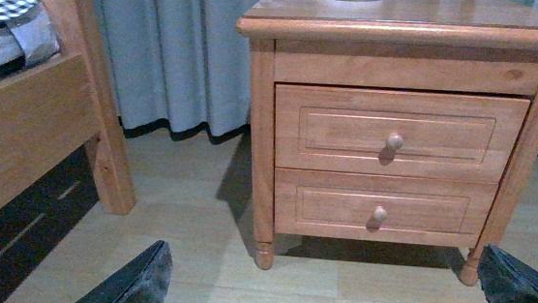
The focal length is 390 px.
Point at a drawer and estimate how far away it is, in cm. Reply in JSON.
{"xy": [449, 136], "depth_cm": 56.5}
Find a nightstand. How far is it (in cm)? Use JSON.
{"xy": [403, 107], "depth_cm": 54.8}
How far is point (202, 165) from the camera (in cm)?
112.4
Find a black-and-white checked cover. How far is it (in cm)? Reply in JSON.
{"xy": [2, 4], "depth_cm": 56.8}
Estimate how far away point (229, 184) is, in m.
1.04
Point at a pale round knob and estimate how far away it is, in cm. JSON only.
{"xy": [396, 141], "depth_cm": 57.2}
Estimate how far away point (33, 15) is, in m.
0.59
